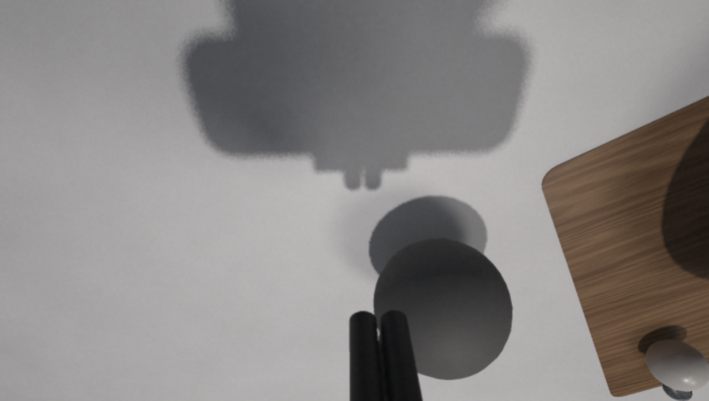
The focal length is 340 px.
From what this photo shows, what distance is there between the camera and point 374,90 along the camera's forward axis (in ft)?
0.410

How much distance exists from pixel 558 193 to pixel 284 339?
0.539ft

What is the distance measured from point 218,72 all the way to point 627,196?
17.8 cm

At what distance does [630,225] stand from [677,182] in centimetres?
2.5

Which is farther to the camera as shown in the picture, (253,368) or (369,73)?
(253,368)

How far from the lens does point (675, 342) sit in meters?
0.195

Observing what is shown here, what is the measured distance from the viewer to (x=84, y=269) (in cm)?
16.8

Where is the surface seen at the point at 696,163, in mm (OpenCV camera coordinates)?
(144, -16, 143)

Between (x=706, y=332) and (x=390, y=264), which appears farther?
(x=706, y=332)

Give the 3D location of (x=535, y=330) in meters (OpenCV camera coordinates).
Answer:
(0.107, 0.077, 0.200)

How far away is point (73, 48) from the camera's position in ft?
0.379

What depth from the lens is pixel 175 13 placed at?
111 mm

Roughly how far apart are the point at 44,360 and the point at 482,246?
26.5 cm

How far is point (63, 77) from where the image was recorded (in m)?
0.120

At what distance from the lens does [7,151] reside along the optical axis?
0.442 ft

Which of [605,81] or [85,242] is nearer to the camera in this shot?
[605,81]

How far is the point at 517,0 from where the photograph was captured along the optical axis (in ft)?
0.363
